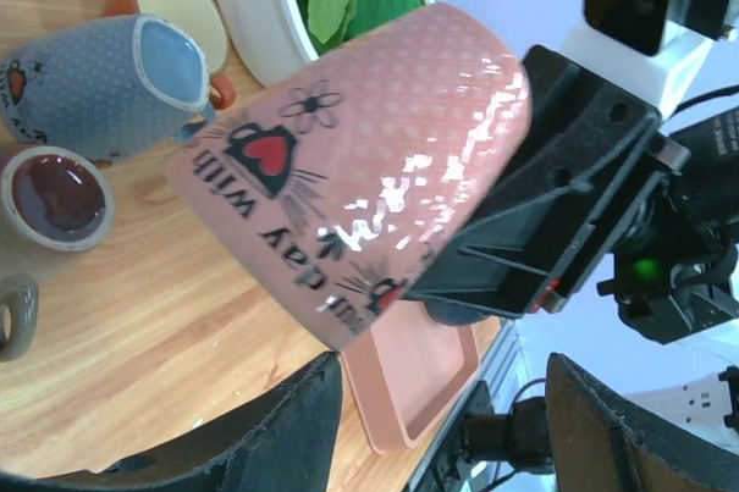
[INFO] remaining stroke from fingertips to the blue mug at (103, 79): 0.150 meters
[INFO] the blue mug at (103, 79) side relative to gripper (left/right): Left
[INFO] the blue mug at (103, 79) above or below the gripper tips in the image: Above
